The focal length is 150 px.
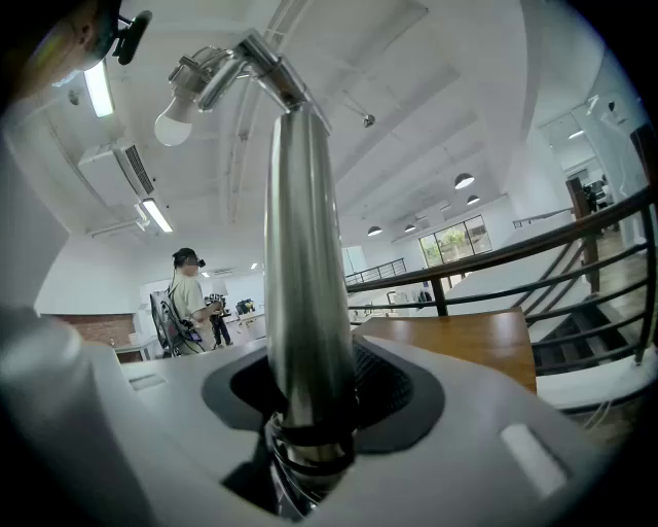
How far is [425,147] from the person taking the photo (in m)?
2.90

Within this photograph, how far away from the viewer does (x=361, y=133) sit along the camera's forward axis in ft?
8.18

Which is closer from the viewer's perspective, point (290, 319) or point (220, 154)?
point (290, 319)

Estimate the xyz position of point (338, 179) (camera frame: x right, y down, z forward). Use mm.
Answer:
(275, -2090, 3733)

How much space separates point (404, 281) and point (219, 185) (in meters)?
3.35

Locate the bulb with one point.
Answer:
(172, 126)

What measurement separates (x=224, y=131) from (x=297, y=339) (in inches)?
102.79

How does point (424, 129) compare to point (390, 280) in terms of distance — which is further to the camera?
point (424, 129)

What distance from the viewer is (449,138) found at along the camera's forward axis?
247.5 centimetres

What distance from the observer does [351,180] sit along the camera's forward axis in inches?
153.53

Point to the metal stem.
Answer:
(303, 257)

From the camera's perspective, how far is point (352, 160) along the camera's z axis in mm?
3248

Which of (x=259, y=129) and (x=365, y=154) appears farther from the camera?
(x=365, y=154)

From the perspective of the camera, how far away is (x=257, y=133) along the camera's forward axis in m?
1.85

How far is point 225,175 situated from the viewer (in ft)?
7.38

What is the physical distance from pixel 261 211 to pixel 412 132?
13.760ft

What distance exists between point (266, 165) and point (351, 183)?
2335mm

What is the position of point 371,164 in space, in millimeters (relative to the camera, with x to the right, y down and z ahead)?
(1069, -2372, 3390)

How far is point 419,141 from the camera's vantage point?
2720 mm
